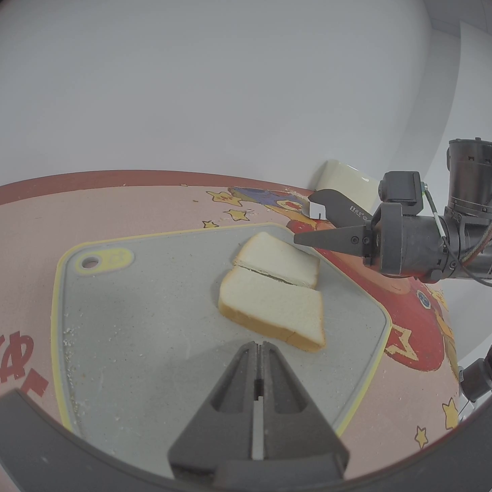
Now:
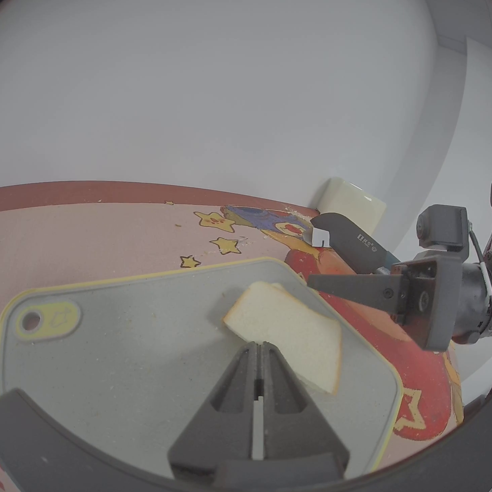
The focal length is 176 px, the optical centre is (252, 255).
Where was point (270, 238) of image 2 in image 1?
[273, 211]
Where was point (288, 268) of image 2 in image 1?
[287, 230]
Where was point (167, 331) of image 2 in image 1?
[201, 264]
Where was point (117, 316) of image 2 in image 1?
[162, 256]
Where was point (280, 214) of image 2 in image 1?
[281, 194]
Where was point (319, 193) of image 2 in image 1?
[317, 175]
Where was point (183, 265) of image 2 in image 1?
[206, 226]
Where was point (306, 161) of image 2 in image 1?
[303, 145]
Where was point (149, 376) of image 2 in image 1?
[191, 289]
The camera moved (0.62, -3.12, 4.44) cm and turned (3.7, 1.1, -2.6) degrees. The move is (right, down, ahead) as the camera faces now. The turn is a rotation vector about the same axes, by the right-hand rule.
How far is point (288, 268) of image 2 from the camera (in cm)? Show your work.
In image 1: (287, 230)
Lens distortion: small
Corrected for the turn = (287, 230) rotated by (-3.7, -1.1, 2.6) degrees = (284, 243)
Shift in y = 243 - 268 = -25 px
Pixels from centre = 243 - 255 = -12 px
Depth = (focal length * move down - pixels from centre * move ahead) / shift = (176 * (-3.12) - (-12) * 4.44) / (-25) = (-549.12 - (-53.28)) / (-25) = -495.84 / (-25) = 19.8 cm
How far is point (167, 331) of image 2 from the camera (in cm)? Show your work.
In image 1: (201, 264)
Lens distortion: too large to triangulate
Depth ~ 9.4 cm
